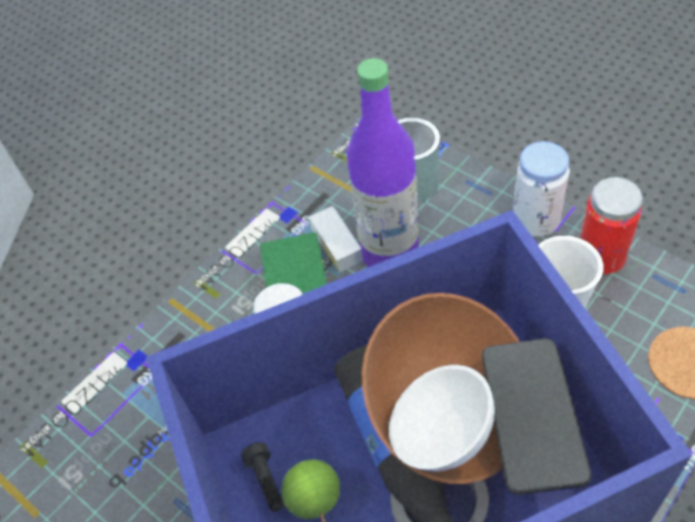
For the jar at (541,188) versus the phone at (534,418), closer to the camera is the phone.
The bowl at (442,419) appears at a camera distance of 750 millimetres.
Looking through the camera, the spot at pixel (463,248) is about 824 millimetres away.
A string stretched from the spot at pixel (196,456) to the phone at (534,418) would measure 317 millimetres.
The camera sees the spot at pixel (196,456) at a depth of 744 millimetres.
The estimated depth of the spot at pixel (525,197) from the camera is 962 millimetres.
The estimated distance from the jar at (541,188) to the spot at pixel (463,248) is 173 millimetres.
Relative to the camera, the spot at pixel (128,106) sits at a depth of 2583 millimetres.
